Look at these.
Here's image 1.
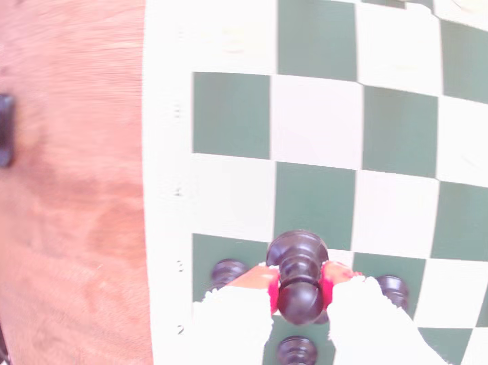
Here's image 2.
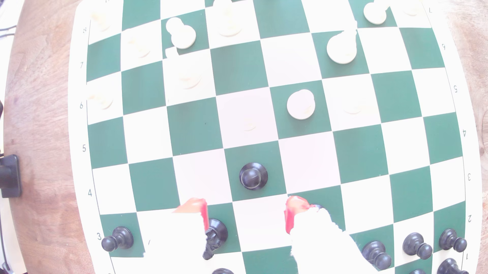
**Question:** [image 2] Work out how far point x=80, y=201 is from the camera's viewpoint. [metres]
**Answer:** 0.218

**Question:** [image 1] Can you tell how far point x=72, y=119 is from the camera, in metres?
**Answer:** 0.193

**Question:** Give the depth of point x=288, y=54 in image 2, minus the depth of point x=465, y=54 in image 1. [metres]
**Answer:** 0.054

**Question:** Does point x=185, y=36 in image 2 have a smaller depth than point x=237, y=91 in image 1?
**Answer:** no

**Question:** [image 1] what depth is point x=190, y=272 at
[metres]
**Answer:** 0.195

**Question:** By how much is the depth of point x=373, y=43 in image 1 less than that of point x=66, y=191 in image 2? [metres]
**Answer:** 0.055

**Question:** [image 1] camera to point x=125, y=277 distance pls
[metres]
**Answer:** 0.202

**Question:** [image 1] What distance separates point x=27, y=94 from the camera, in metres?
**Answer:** 0.195

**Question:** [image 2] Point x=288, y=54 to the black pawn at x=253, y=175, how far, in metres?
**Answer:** 0.089

